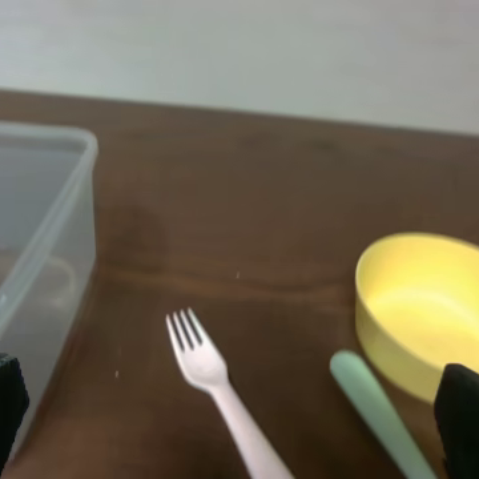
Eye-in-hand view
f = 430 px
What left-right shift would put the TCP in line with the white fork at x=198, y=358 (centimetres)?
1.6 centimetres to the left
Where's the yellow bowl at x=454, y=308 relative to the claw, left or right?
right
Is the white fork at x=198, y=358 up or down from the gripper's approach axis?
down
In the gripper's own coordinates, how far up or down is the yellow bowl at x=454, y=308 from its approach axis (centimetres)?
10.6 centimetres down
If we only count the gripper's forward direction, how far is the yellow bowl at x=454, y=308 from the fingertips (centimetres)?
19.4 centimetres
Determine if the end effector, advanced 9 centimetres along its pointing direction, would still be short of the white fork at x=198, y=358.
yep
